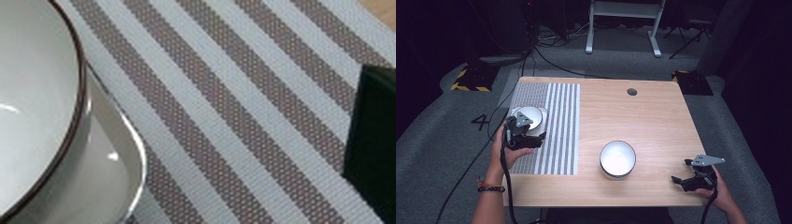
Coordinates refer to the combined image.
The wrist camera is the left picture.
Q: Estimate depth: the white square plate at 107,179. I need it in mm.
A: It's 204 mm away.
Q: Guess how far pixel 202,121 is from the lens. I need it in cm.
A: Approximately 22.5 cm.
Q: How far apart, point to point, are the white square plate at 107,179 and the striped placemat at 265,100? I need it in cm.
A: It comes to 8.1 cm.
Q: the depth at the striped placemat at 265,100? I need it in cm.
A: I'd estimate 23.0 cm.
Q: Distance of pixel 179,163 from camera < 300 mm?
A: Yes
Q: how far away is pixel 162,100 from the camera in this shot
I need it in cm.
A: Its depth is about 23.0 cm.
